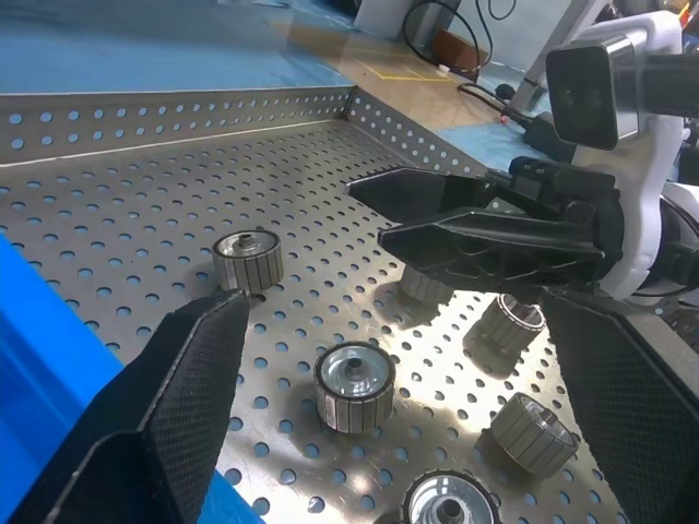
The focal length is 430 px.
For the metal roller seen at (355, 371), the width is 32 millimeters.
